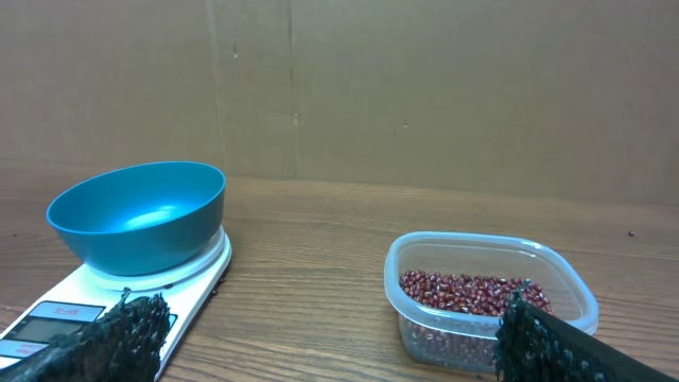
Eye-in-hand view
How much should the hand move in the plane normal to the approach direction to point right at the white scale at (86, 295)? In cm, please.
left: 24.6 cm, down: 16.2 cm
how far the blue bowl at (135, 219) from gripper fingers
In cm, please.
40.7 cm
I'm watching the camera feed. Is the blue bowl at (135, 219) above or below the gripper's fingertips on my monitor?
above
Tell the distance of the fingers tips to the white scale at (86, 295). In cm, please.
34.9 cm
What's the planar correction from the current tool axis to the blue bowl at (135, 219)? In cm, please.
left: 24.8 cm, down: 13.6 cm
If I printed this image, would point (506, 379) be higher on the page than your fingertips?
no
